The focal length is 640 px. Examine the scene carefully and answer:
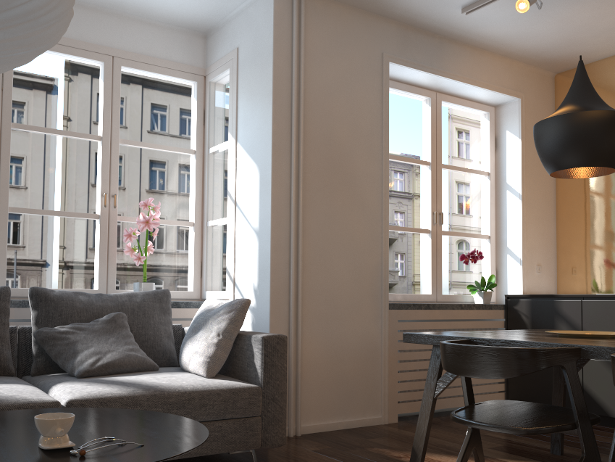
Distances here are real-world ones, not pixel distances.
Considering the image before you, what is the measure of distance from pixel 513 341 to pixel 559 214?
11.0 feet

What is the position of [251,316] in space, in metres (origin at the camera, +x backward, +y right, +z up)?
(-4.01, -0.35, -0.54)

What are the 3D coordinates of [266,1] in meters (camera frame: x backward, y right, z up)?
(-4.13, -0.26, 1.45)

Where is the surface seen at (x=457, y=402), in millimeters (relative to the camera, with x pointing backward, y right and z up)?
(-4677, 1099, -1254)

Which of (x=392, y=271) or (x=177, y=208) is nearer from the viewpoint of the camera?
(x=177, y=208)

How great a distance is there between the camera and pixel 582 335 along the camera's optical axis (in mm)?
2756

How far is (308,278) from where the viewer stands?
4024 mm

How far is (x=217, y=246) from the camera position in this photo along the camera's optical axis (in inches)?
1192

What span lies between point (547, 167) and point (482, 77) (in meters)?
2.36

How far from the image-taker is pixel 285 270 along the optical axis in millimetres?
3929

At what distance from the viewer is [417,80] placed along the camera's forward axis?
194 inches

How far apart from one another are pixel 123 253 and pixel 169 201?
18.8 feet

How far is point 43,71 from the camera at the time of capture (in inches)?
1027

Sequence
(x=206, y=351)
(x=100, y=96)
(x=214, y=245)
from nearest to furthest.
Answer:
(x=206, y=351)
(x=214, y=245)
(x=100, y=96)

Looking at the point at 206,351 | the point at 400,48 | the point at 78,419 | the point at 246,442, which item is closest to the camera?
the point at 78,419

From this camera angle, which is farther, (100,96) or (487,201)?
(100,96)

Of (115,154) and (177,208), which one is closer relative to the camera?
(115,154)

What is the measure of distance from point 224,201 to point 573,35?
44399 mm

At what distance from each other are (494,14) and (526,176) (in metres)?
1.42

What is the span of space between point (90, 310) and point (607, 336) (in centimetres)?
259

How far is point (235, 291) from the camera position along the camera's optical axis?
421 cm

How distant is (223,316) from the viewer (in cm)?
330

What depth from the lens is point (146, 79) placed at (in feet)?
177
